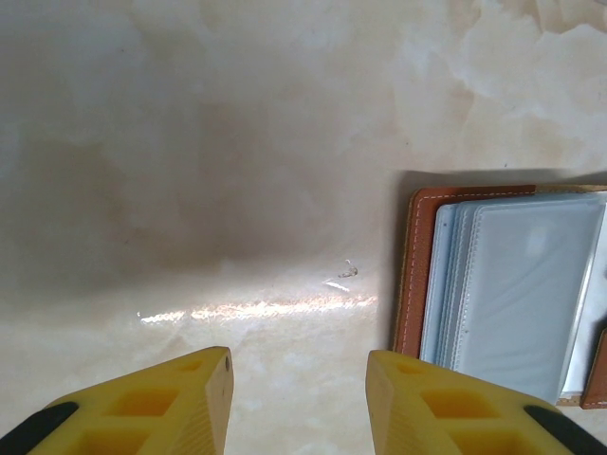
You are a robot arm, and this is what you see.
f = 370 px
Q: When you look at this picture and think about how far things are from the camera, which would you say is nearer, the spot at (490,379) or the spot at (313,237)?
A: The spot at (313,237).
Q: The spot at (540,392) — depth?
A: About 6.1 inches.
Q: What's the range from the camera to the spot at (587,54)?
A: About 5.4 inches.
